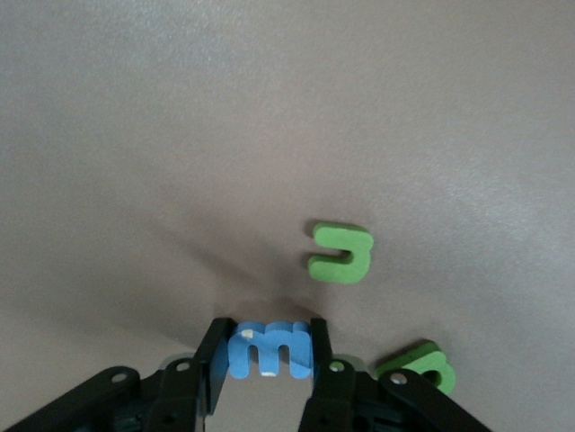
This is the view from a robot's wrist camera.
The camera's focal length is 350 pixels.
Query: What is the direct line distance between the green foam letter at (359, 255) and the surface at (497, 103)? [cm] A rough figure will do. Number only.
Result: 8
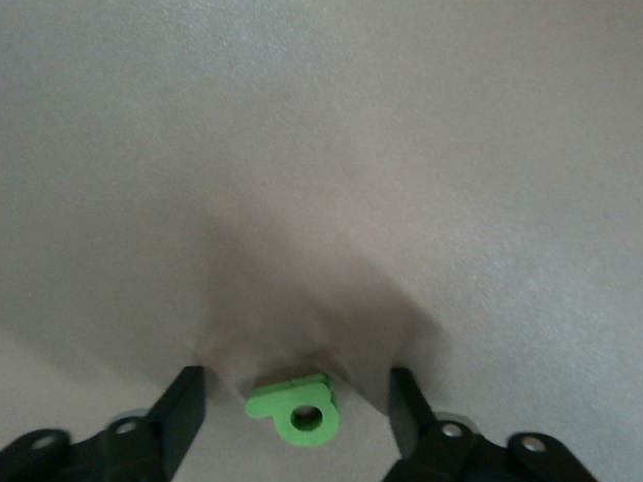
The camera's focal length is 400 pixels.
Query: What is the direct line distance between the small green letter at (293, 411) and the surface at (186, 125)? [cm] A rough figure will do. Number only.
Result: 11
